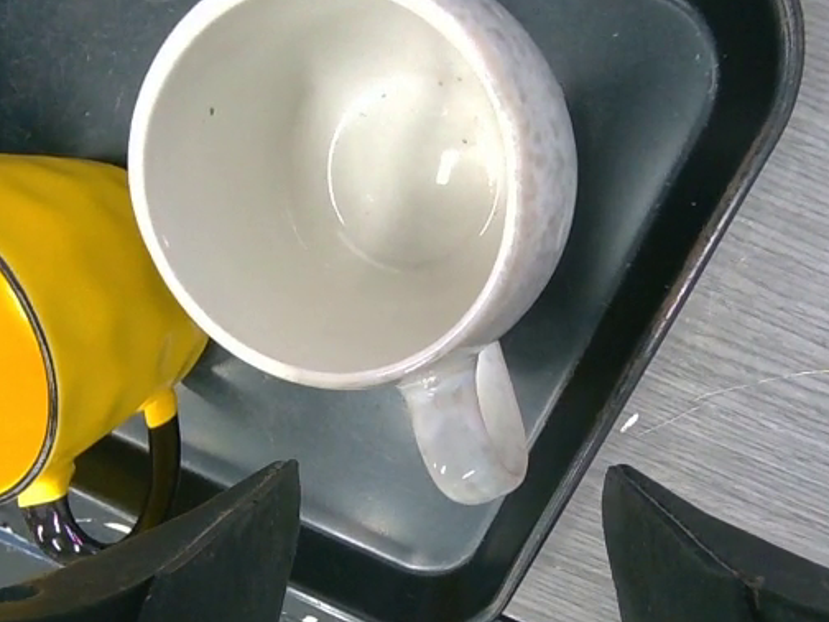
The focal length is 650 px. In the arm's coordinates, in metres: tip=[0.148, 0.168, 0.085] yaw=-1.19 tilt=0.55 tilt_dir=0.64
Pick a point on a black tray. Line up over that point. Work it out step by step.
Black tray: pixel (681, 84)
Where the gripper would land: (448, 474)
Offset right in the picture ≈ 0.054 m
Offset up in the picture ≈ 0.089 m
Picture right, in the arm's axes = (cos(yaw), sin(yaw)) = (cos(-1.19), sin(-1.19)) = (0.372, -0.928)
Picture up, in the arm's axes = (-sin(yaw), cos(yaw)) = (0.928, 0.372)
Move = offset right × picture right + offset up × picture up = 0.054 × (0.372, -0.928) + 0.089 × (0.928, 0.372) = (0.103, -0.017) m
Target = tip + move = (0.148, 0.168) + (0.103, -0.017) = (0.251, 0.151) m
Distance to move = √(0.103² + (-0.017)²) = 0.104 m
Lined up before moving (within 0.02 m)? 0.104 ≥ 0.02, so no
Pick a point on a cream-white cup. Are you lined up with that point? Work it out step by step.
Cream-white cup: pixel (352, 163)
Where the gripper would land: (448, 474)
Offset right in the picture ≈ -0.038 m
Offset up in the picture ≈ 0.068 m
Picture right, in the arm's axes = (cos(yaw), sin(yaw)) = (cos(-1.19), sin(-1.19)) = (0.372, -0.928)
Picture up, in the arm's axes = (-sin(yaw), cos(yaw)) = (0.928, 0.372)
Move = offset right × picture right + offset up × picture up = -0.038 × (0.372, -0.928) + 0.068 × (0.928, 0.372) = (0.049, 0.061) m
Target = tip + move = (0.148, 0.168) + (0.049, 0.061) = (0.197, 0.229) m
Distance to move = √(0.049² + 0.061²) = 0.078 m
Lined up (within 0.02 m)? 0.078 ≥ 0.02, so no
